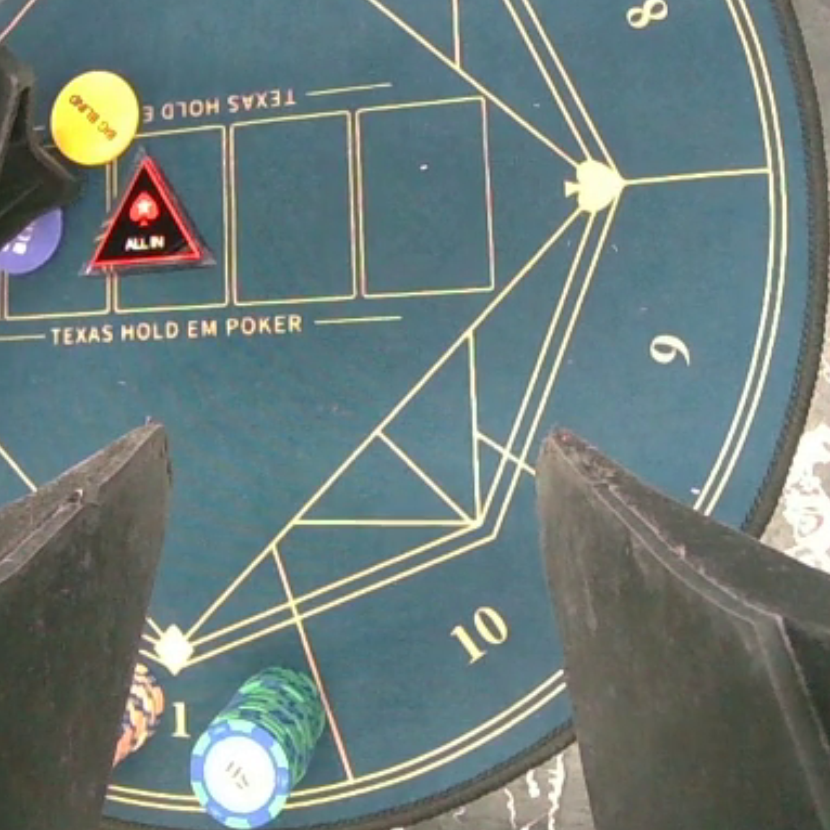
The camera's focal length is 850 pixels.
Relative to the gripper, which way, right or left in the camera view, is the pale yellow disc's sideways misalignment? Answer: left
Are both of these false from the camera's view: 'the pale yellow disc is right of the gripper' and 'the gripper is left of the pale yellow disc'? Answer: yes
